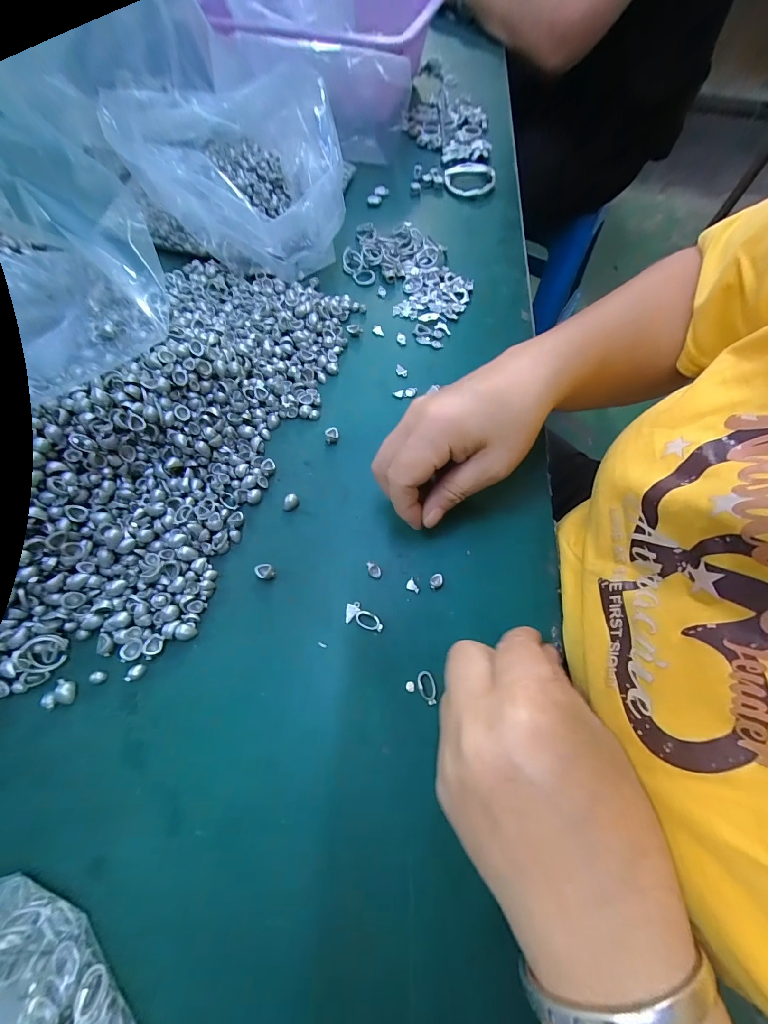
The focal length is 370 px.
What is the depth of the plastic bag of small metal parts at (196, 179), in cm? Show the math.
Opposite edges: (108, 143), (339, 143)
Actual size ≈ 22.5 cm
Size in pixels = 339 − 108 = 231 px
Depth = focal length × actual size / size in pixels = 370 × 22.5 / 231 = 36.0 cm
